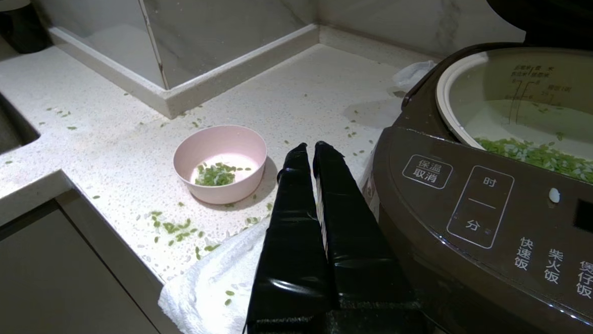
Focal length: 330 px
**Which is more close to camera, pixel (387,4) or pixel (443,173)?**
pixel (443,173)

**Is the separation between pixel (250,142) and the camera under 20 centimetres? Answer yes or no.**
no

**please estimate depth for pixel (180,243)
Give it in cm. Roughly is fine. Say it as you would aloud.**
thirty-six centimetres

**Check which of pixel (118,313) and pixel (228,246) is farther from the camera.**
pixel (118,313)

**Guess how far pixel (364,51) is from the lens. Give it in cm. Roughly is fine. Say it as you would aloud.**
sixty-nine centimetres

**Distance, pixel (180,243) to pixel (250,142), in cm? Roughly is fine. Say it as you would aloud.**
sixteen centimetres

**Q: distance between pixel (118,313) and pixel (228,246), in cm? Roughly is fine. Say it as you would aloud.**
fifty centimetres

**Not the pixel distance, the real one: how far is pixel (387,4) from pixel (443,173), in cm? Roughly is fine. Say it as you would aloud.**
fifty-seven centimetres

